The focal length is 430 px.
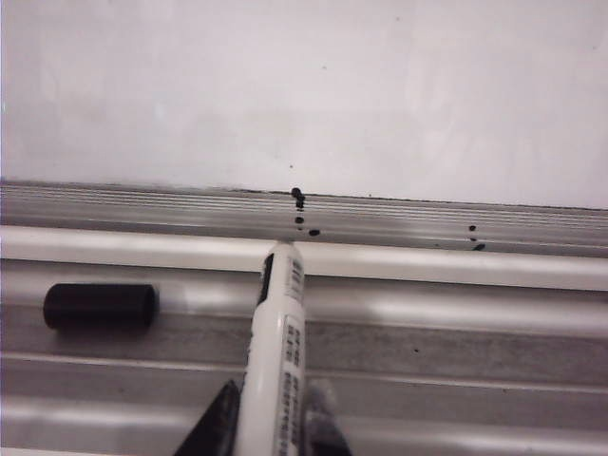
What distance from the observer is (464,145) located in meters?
0.143

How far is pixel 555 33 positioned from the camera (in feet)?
0.409

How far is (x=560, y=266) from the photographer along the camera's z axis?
6.18 inches

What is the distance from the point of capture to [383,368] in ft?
0.447

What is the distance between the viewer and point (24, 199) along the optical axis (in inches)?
6.15

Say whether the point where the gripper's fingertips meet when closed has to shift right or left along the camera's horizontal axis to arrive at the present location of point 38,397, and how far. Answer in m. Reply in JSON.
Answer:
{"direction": "left", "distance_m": 0.066}

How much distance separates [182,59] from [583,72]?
12.1cm

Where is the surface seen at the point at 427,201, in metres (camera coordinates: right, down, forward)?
(0.042, -0.009, 0.154)

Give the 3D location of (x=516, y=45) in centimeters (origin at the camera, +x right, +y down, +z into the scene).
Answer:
(6.0, -5.3, 12.7)

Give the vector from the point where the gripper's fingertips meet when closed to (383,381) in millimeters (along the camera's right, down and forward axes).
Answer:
(31, 10, 36)

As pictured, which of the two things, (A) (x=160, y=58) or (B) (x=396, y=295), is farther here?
(B) (x=396, y=295)

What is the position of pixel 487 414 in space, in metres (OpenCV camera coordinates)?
(0.050, 0.053, 0.123)

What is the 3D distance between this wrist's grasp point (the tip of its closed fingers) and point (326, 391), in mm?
37

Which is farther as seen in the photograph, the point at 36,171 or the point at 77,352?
the point at 36,171

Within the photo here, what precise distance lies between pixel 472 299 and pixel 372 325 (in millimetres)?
39

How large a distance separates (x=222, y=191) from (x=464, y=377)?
0.101 metres

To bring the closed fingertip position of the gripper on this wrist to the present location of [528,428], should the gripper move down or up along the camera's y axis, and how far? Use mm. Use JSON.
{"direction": "down", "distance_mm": 19}

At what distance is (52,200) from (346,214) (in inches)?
4.16

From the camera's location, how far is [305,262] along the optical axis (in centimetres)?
15.8

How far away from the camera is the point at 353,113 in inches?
5.48

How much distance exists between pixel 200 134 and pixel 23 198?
7.1cm

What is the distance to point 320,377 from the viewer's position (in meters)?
0.132

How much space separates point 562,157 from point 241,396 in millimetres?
125

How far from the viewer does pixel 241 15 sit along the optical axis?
0.126 meters

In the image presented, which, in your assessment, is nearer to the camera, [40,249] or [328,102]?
[328,102]
